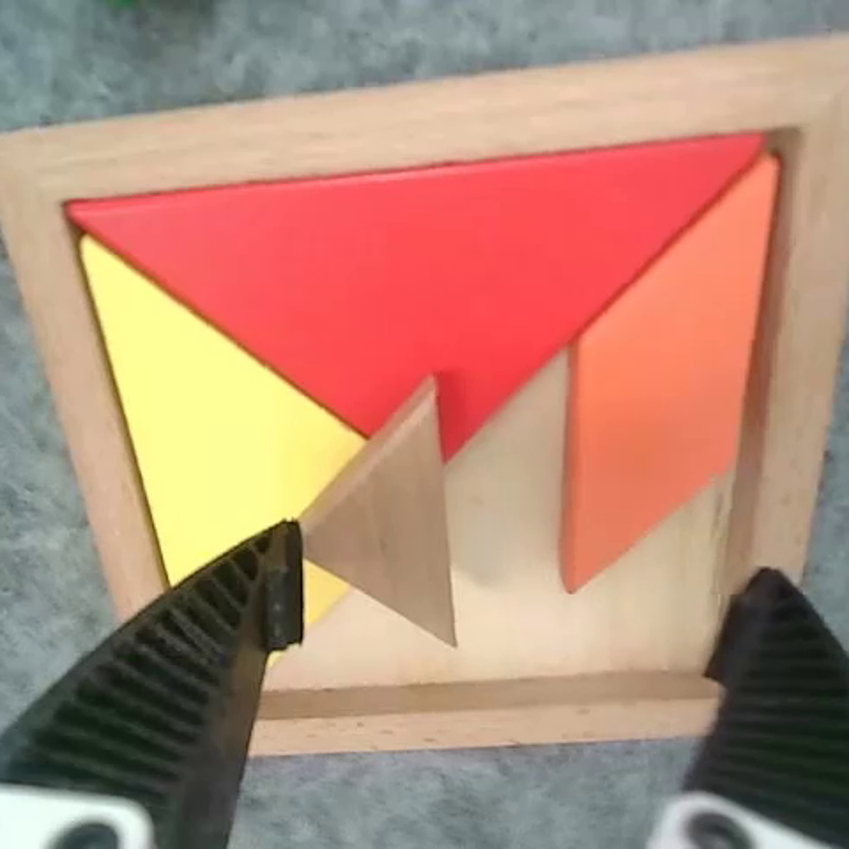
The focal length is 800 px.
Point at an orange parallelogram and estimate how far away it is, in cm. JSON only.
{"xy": [660, 390], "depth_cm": 13.2}
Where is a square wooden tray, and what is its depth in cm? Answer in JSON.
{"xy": [386, 124], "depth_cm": 11.4}
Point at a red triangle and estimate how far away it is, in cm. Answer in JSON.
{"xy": [439, 266], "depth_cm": 12.2}
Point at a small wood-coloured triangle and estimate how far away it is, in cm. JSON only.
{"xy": [395, 531], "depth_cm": 12.9}
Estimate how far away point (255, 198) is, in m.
0.118
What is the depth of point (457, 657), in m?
0.165
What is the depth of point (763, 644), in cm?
9.9
